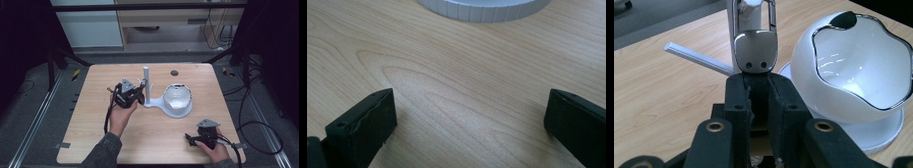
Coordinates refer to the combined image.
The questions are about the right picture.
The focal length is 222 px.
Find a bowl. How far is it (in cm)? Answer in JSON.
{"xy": [859, 66], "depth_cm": 30.2}
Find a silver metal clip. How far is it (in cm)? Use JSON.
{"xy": [753, 51], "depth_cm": 10.0}
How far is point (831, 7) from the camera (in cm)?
48.9
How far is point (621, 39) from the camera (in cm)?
143.6
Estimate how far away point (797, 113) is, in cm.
7.8
